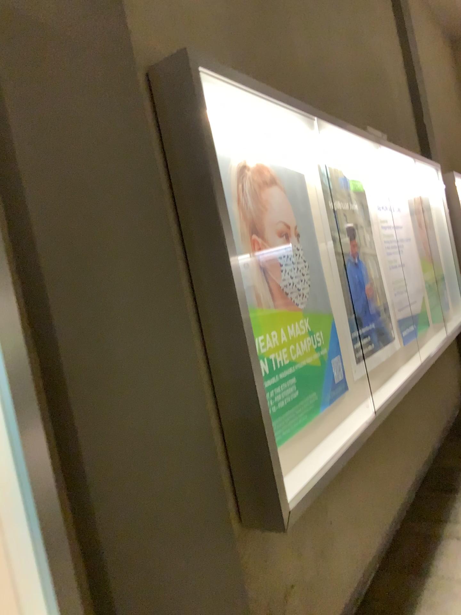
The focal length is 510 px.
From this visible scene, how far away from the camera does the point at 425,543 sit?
2625 mm

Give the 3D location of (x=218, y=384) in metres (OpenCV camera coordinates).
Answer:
(-0.03, 0.27, 1.62)

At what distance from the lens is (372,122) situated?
3.83 m

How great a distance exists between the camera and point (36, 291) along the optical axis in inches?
42.9

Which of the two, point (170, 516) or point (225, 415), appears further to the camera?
point (225, 415)

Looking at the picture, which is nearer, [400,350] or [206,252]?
[206,252]

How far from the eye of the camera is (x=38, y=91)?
3.72ft

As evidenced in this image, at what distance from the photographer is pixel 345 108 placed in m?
3.35

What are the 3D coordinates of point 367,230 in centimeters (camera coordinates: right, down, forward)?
(83, -42, 306)

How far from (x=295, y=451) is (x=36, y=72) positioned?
4.99 ft

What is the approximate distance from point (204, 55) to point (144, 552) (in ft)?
5.36

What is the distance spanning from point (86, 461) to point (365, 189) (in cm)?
253

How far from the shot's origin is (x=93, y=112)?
127 cm

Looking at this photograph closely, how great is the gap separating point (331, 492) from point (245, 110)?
1.60 m

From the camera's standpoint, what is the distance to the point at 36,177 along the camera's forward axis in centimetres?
110

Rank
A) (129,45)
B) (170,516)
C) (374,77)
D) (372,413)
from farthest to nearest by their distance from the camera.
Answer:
(374,77) > (372,413) > (129,45) > (170,516)

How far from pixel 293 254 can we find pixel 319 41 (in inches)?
64.9

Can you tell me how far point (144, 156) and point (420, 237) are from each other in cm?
330

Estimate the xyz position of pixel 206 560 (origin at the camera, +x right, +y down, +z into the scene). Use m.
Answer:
(-0.06, 0.69, 1.36)

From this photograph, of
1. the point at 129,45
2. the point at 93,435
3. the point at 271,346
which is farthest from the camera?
the point at 271,346

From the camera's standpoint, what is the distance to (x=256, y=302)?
188 cm

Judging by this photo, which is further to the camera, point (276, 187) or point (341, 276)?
point (341, 276)

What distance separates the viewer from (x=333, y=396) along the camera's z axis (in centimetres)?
238
